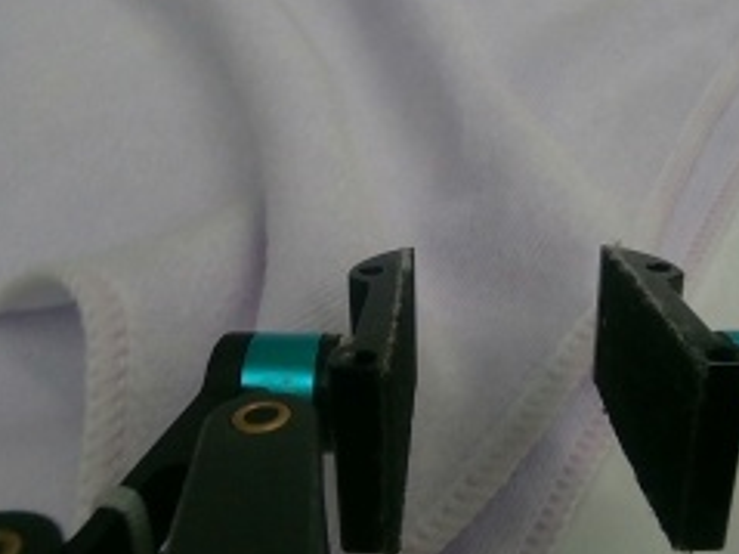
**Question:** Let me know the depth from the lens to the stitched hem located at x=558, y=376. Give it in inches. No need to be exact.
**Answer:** I'd estimate 4 in.

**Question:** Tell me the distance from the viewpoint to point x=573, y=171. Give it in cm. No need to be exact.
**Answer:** Looks like 16 cm.

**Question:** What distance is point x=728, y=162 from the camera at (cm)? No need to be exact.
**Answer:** That's 16 cm.

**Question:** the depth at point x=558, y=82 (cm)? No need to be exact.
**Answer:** Somewhere near 18 cm.

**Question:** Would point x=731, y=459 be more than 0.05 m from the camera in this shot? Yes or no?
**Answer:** Yes

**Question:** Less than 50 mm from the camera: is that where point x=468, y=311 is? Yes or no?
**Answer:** No

